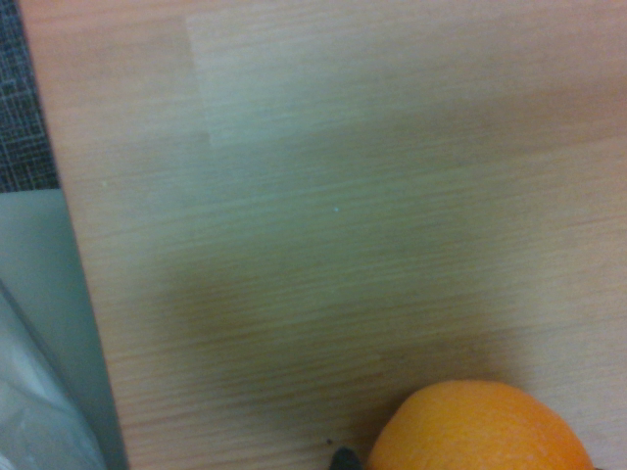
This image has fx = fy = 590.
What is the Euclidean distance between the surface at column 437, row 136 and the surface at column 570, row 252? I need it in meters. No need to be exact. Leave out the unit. 0.04
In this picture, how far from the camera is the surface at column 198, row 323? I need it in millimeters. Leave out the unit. 131
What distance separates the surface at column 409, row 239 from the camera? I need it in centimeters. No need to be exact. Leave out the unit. 13
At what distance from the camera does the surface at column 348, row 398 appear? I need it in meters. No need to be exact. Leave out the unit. 0.13
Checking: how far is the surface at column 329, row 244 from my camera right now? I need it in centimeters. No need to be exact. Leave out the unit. 13
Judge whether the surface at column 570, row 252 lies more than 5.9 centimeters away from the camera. yes
